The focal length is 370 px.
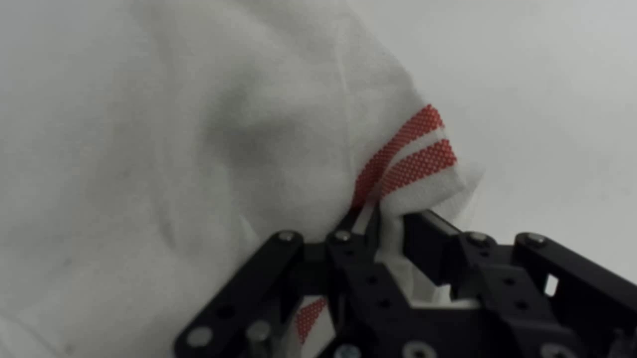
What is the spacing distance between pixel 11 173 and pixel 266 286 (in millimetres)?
97

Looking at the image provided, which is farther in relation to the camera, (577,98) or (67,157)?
(577,98)

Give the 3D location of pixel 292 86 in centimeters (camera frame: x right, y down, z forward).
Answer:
(-1.1, -3.6, 13.8)

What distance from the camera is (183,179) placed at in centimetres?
13.4

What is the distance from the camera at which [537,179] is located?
0.654 ft

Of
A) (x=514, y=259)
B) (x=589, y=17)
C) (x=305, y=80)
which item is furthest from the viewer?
(x=589, y=17)

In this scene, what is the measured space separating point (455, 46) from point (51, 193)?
6.92 inches

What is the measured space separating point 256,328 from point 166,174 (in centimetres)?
7.3

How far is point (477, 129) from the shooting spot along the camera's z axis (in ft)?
0.599

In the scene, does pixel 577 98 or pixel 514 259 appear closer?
pixel 514 259

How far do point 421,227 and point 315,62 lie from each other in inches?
2.95

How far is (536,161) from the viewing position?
0.647 feet

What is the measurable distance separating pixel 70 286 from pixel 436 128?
0.469 feet

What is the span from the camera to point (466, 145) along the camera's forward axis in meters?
0.182

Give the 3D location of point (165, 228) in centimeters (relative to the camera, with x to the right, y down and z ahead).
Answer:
(-5.7, 1.8, 13.4)

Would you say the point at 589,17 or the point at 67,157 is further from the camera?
the point at 589,17

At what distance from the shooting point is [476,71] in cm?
17.7

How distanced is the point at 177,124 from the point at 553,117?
0.188 m

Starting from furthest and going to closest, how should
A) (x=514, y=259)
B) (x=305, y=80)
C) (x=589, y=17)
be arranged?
(x=589, y=17), (x=305, y=80), (x=514, y=259)

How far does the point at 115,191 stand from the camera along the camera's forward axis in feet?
0.426

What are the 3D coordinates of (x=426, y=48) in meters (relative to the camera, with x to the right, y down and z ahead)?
(0.049, -0.061, 0.168)

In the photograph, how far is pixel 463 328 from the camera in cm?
8.4

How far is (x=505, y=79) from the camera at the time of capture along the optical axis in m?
0.183
